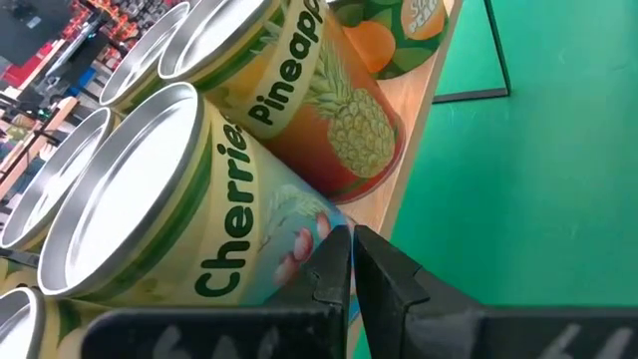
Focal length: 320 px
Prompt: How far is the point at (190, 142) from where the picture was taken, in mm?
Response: Around 82 mm.

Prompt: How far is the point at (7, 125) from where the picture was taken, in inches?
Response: Roughly 88.5 in from the viewpoint.

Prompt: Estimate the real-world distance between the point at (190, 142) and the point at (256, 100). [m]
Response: About 0.034 m.

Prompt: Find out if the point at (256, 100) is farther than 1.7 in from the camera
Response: yes

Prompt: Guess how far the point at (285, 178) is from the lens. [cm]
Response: It's 11.5 cm away.

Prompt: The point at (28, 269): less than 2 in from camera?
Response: no

